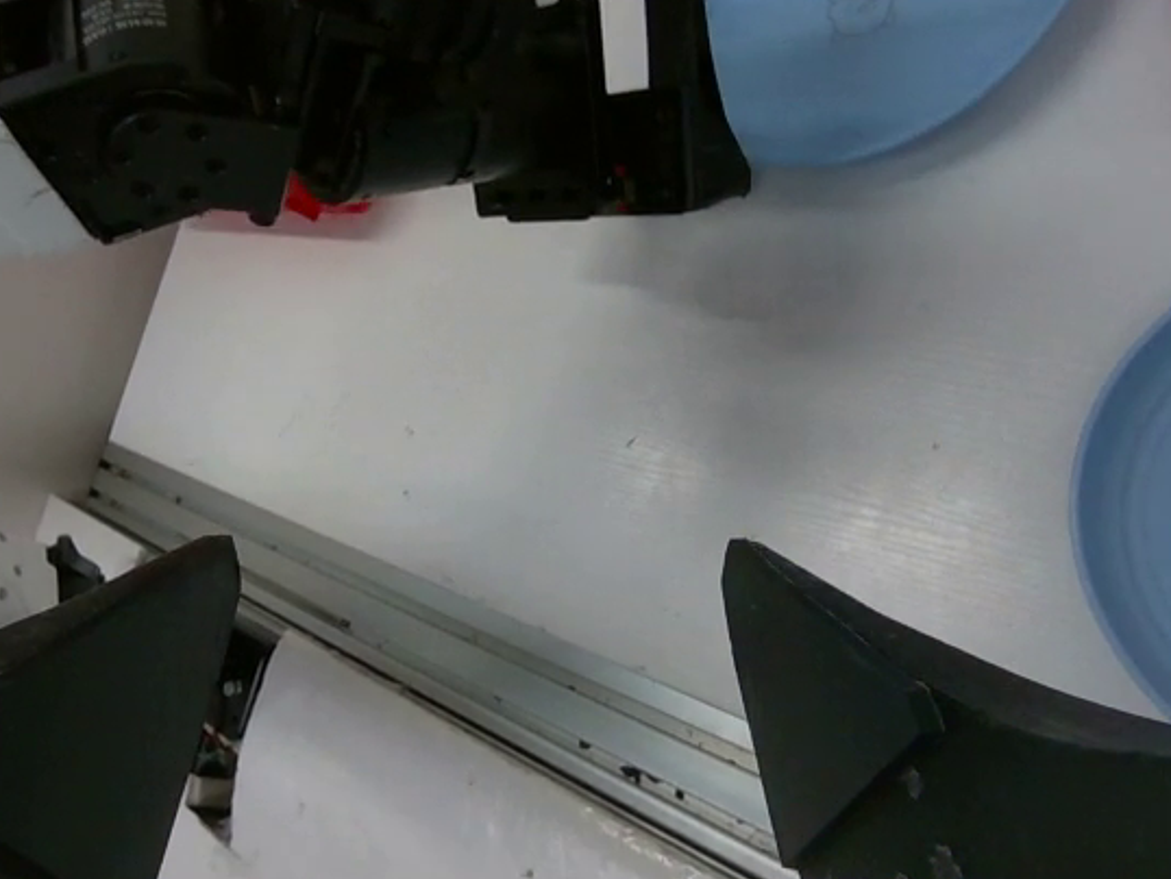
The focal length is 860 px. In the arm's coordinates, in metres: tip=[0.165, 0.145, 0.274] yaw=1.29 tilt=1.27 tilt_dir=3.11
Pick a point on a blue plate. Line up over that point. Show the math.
Blue plate: pixel (854, 40)
Going straight down, the gripper lands at: (898, 653)
Error right in the image: about 0.019 m (measured parallel to the ground, though from here the point appears left of the landing spot)
Error up in the image: about 0.289 m
Image right, in the arm's axes = (cos(yaw), sin(yaw)) = (cos(1.29), sin(1.29)) = (0.277, 0.961)
Image up, in the arm's axes = (-sin(yaw), cos(yaw)) = (-0.961, 0.277)
Move = error right * image right + error up * image up = 0.019 * (0.277, 0.961) + 0.289 * (-0.961, 0.277) = (-0.272, 0.098) m
New position = tip + move = (0.165, 0.145) + (-0.272, 0.098) = (-0.107, 0.243) m
Distance to move = sqrt((-0.272)^2 + 0.098^2) = 0.289 m
Lined up before the move (within 0.02 m)? 0.289 >= 0.02, so no
